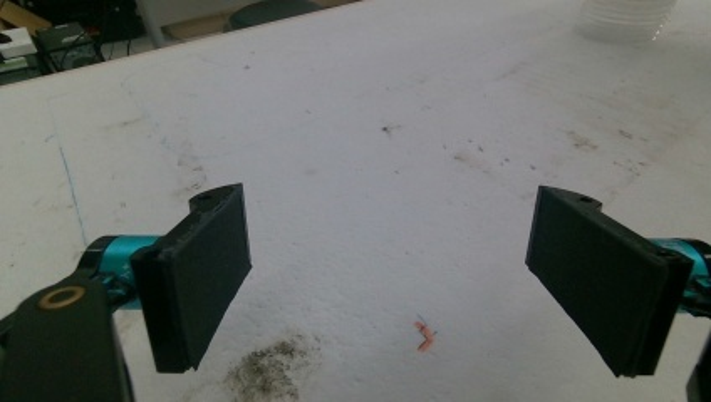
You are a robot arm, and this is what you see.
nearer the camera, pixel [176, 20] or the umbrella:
not in the image
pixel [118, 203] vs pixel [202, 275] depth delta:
0.11 m
